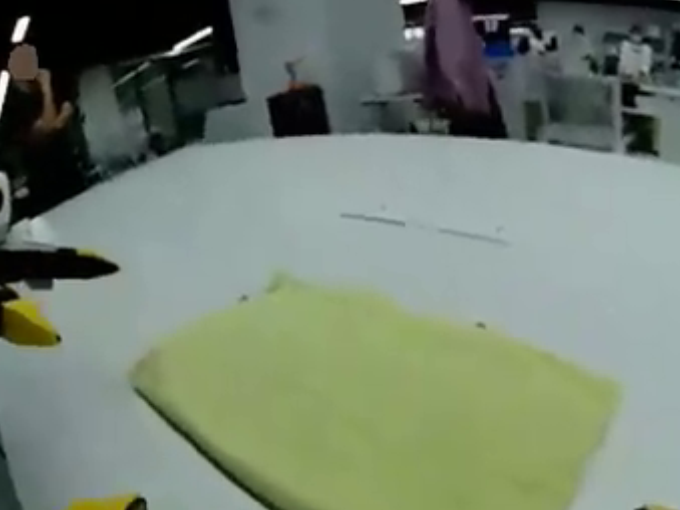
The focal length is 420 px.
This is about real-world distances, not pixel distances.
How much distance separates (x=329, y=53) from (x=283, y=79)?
1.392 feet

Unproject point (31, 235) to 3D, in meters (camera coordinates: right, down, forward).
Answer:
(-1.070, -0.107, 1.191)

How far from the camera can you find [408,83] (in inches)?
104.72

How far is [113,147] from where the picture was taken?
16.153 ft

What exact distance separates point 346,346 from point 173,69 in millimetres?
5570

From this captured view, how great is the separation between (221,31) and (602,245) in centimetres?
376.7

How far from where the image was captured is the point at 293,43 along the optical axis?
290.3 cm

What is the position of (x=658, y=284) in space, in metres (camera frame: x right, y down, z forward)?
(0.340, 0.020, 0.363)

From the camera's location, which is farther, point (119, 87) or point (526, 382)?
point (119, 87)

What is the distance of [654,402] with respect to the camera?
23.5 cm

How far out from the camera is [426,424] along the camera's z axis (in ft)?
0.88

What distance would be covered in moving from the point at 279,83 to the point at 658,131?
8.559 feet

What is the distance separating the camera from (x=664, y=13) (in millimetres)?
3878

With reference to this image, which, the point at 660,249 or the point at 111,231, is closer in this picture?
the point at 660,249

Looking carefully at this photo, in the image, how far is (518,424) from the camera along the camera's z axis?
0.804ft

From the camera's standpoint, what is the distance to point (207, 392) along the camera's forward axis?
1.106ft

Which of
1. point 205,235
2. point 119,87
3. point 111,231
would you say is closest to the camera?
point 205,235

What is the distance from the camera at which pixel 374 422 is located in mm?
279

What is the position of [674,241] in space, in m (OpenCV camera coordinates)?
(0.439, -0.034, 0.437)

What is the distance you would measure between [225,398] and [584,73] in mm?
2299

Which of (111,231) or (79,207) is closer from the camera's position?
(111,231)

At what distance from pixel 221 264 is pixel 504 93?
2201 millimetres

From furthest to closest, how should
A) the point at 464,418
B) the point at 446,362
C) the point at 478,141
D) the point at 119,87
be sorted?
1. the point at 119,87
2. the point at 478,141
3. the point at 446,362
4. the point at 464,418
